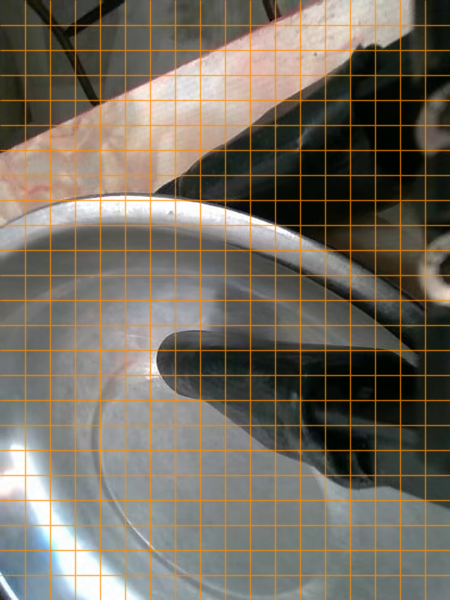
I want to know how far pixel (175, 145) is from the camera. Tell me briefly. The camera depth at pixel (175, 145) is 10.2 centimeters.
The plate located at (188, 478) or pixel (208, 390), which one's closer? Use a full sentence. Between pixel (208, 390) and the plate located at (188, 478), the lens is nearest to pixel (208, 390).
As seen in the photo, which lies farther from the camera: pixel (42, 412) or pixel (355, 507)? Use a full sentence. Between pixel (42, 412) and pixel (355, 507), the object deeper in the scene is pixel (42, 412).
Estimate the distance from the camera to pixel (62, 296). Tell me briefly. The distance from the camera to pixel (62, 296) is 11.0 centimeters.
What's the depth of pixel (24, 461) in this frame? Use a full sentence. From where the picture was taken, pixel (24, 461) is about 14.7 centimeters away.
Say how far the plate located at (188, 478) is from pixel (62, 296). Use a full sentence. Measured in 3D, the distance from the plate located at (188, 478) to pixel (62, 296) is 7.2 centimeters.
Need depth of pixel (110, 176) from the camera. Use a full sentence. The estimated depth of pixel (110, 176) from the camera is 11.5 centimeters.
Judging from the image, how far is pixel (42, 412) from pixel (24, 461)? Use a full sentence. Taking depth into account, pixel (42, 412) and pixel (24, 461) are 2.6 centimeters apart.
